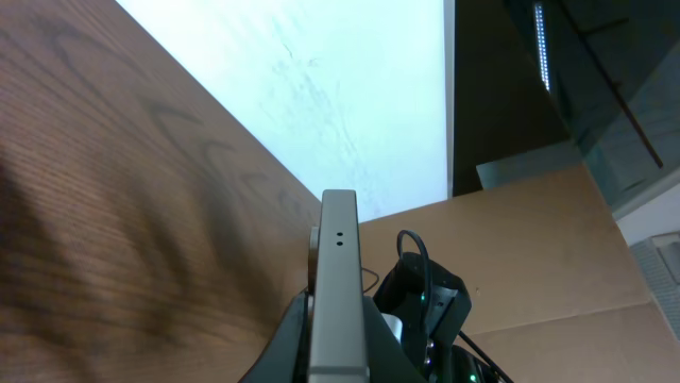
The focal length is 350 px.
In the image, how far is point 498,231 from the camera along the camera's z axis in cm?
101.4

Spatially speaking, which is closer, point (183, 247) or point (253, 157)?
point (183, 247)

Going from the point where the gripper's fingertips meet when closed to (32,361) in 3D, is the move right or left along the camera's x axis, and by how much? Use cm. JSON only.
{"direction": "left", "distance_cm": 19.4}

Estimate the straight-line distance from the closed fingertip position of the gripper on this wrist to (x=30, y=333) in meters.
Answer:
0.240

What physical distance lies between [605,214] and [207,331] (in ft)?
3.447

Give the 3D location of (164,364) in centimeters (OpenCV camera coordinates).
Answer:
(-16.2, 15.6, 31.1)

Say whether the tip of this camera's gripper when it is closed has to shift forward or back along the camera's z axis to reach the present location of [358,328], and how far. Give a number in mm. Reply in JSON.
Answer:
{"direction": "back", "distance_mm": 25}

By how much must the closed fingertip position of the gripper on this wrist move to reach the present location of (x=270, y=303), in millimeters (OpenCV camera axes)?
(-112, 140, 443)

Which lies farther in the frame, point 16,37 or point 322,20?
point 322,20

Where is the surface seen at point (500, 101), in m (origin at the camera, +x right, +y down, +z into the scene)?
(0.364, -0.209, 0.792)

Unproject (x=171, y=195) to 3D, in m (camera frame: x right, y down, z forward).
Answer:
(-0.190, 0.003, 0.381)

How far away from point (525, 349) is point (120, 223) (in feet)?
3.211

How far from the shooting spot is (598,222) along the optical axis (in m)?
0.946

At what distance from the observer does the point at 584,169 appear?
3.298 ft

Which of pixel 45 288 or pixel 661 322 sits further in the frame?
pixel 661 322

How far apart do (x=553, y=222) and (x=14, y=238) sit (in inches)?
43.78

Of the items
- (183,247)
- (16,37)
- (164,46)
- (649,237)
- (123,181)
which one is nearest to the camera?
(16,37)

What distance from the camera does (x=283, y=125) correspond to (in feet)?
2.050

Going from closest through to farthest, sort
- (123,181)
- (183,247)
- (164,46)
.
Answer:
(123,181) < (183,247) < (164,46)

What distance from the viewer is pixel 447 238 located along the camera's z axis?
1.050 metres

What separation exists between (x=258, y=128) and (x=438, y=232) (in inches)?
26.53

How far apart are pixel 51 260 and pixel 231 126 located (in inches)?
14.18

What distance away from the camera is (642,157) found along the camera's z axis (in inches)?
87.23

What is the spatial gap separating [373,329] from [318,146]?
64.9 cm

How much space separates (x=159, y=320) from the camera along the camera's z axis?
0.320 m

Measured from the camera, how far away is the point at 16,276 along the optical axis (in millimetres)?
218

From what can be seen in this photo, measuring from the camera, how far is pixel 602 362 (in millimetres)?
843
